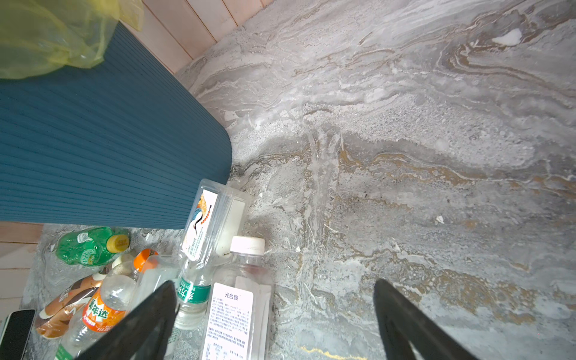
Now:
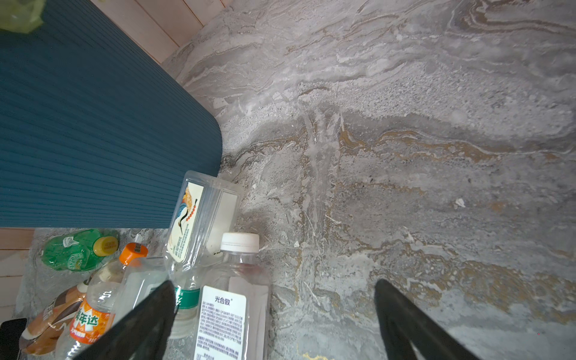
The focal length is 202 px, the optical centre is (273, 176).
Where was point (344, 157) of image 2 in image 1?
[342, 174]
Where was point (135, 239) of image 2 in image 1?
[146, 238]
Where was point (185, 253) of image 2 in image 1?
[199, 252]
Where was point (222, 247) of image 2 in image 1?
[232, 248]
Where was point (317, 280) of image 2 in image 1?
[316, 281]
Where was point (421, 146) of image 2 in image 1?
[410, 169]
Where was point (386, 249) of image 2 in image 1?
[376, 256]
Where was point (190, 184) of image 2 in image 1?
[205, 192]
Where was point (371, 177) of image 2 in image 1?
[365, 193]
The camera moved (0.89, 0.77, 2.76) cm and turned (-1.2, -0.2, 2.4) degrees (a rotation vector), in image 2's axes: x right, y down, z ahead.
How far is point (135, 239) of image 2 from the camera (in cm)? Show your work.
In image 1: (146, 238)
Lens distortion: small
With the camera's turn undone = (146, 238) rotated by (1.2, 0.2, -2.4) degrees = (150, 238)
Shift in x = 150 − 135 = 15 px
Pixels from centre = 150 − 273 = -123 px
Depth = (focal length × move right − pixels from centre × move ahead) / shift = (202 × 0.89 − (-123) × 2.76) / 15 = (179.78 − (-339.48)) / 15 = 519.26 / 15 = 34.6 cm
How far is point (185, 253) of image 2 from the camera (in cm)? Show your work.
In image 1: (199, 252)
Lens distortion: small
With the camera's turn undone = (199, 252) rotated by (1.2, 0.2, -2.4) degrees = (203, 250)
Shift in x = 203 − 185 = 18 px
Pixels from centre = 203 − 273 = -70 px
Depth = (focal length × move right − pixels from centre × move ahead) / shift = (202 × 0.89 − (-70) × 2.76) / 18 = (179.78 − (-193.2)) / 18 = 372.98 / 18 = 20.7 cm
